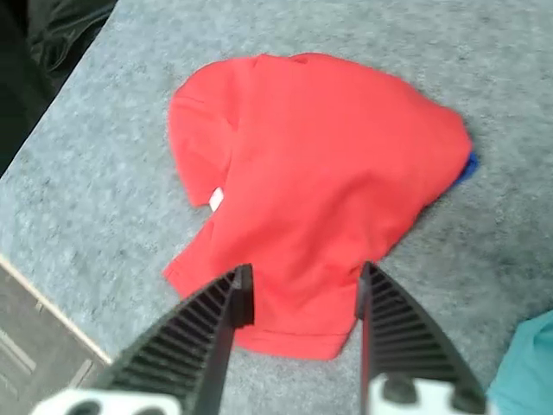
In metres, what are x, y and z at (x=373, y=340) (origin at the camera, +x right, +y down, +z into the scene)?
(0.024, 0.032, 0.094)

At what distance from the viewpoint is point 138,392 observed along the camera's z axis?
0.078m

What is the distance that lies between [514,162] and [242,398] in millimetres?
268

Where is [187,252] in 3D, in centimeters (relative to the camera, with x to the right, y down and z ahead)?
(-7.3, 3.6, 32.1)

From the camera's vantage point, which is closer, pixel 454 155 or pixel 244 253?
pixel 454 155

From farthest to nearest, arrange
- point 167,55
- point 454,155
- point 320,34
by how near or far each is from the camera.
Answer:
point 167,55
point 320,34
point 454,155

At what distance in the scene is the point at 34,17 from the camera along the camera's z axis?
473 millimetres

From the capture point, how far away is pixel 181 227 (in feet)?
1.098

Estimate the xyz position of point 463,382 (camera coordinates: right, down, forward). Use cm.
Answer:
(3.8, 3.5, 7.8)

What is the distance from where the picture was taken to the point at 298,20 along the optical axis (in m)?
0.343

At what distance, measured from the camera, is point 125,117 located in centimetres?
36.5

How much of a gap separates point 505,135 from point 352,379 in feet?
0.695

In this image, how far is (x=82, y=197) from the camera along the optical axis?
0.361 metres

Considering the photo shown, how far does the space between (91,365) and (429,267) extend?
106.1 centimetres

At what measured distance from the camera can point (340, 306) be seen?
0.941 feet

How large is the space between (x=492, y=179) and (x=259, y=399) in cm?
23.8

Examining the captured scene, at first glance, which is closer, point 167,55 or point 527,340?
point 527,340

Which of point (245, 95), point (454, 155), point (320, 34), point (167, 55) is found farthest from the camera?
point (167, 55)

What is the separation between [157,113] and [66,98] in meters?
0.104

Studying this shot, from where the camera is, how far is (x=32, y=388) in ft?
3.541

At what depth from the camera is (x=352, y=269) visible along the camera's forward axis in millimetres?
281

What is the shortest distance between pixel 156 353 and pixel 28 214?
13.78 inches

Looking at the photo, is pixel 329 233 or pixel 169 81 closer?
pixel 329 233
